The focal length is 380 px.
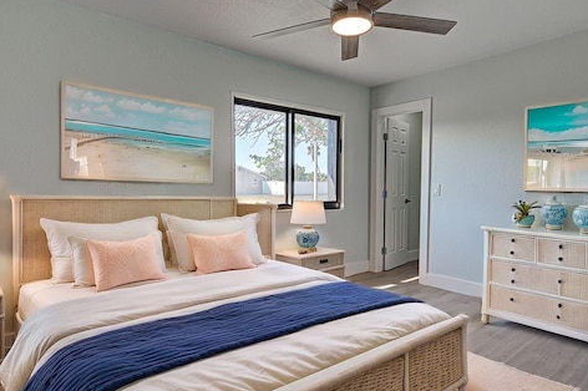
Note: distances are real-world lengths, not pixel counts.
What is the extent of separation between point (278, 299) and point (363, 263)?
3298 mm

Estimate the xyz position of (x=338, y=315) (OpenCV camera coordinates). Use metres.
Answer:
(0.22, 0.60, 1.85)

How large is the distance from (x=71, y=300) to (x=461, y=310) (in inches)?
132

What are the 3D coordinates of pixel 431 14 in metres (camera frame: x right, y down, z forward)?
(1.09, -1.43, 3.03)

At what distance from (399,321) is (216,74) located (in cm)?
291

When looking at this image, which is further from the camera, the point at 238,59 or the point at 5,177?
the point at 238,59

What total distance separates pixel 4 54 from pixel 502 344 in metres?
4.26

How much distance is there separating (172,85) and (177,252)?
154 cm

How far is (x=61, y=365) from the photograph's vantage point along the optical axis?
4.51ft

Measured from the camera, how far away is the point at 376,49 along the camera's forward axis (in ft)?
12.5

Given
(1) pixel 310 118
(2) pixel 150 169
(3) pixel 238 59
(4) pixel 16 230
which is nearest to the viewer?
(4) pixel 16 230

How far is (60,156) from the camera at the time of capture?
291 cm

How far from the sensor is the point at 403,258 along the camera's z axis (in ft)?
19.0

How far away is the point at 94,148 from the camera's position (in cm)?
303

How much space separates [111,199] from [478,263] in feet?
12.3

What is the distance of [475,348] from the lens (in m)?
2.83

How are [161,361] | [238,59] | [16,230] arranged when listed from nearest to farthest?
[161,361], [16,230], [238,59]

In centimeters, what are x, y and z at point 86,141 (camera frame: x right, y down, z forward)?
(-164, -42, 300)

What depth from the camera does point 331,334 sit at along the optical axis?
1654mm

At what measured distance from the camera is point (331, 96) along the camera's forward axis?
4788 millimetres

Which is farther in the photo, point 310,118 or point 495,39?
point 310,118

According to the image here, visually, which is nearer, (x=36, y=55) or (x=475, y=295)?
(x=36, y=55)

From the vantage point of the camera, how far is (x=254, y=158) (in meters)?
4.12
